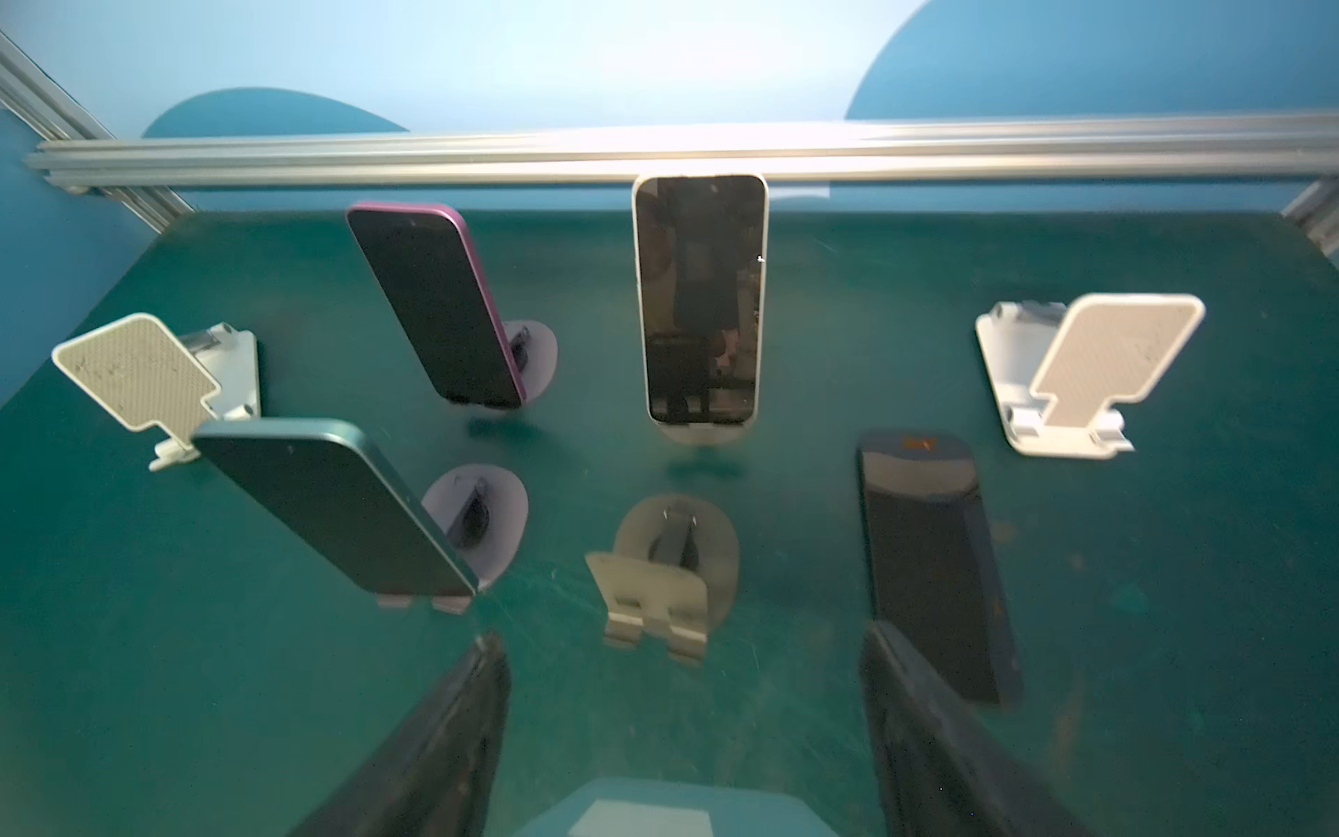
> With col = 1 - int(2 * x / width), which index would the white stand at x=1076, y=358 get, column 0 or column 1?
column 0
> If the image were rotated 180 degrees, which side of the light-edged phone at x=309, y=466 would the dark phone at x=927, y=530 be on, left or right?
left
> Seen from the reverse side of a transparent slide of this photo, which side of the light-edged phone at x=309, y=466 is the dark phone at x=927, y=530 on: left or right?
left
